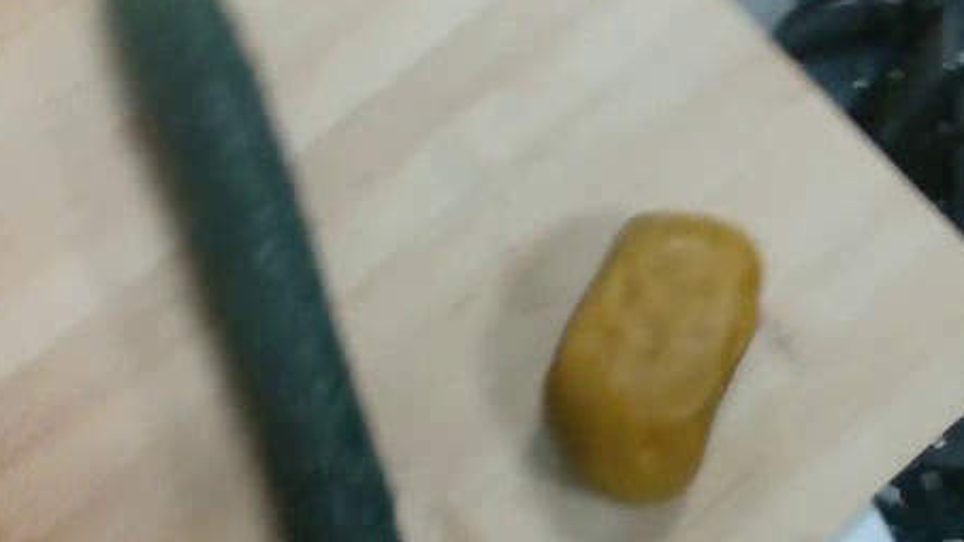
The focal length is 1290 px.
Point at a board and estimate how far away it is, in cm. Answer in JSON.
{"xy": [502, 67], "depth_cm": 45.0}
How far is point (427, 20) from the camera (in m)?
0.453
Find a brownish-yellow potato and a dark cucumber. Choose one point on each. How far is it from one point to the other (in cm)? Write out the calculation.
Brownish-yellow potato: at (662, 325), depth ≈ 38.2 cm
Dark cucumber: at (197, 94), depth ≈ 41.3 cm
Gap in the image plane ≈ 16.3 cm
Depth gap = 41.3 − 38.2 = 3.1 cm
Total distance = √(gap in the image plane² + depth gap²) = √(16.3² + 3.1²) = 16.6 cm
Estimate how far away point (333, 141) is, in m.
0.442
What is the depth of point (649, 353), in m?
0.380
